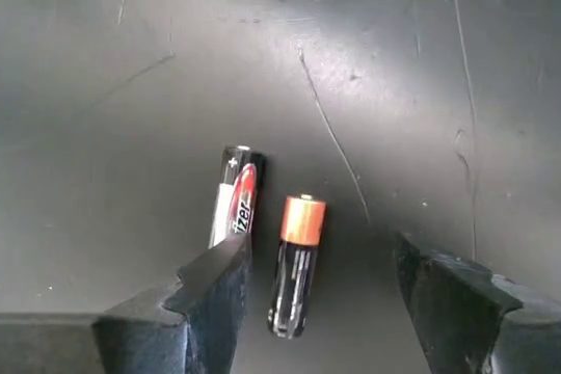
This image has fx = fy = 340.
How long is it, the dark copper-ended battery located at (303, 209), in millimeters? Approx. 53mm.
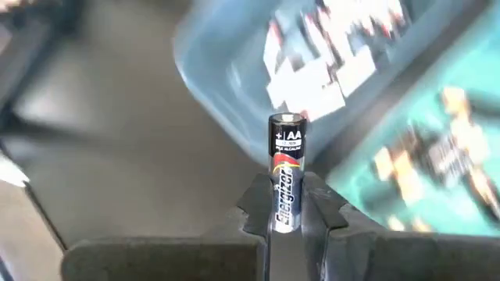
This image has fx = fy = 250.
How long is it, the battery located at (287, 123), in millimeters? Approx. 48mm.
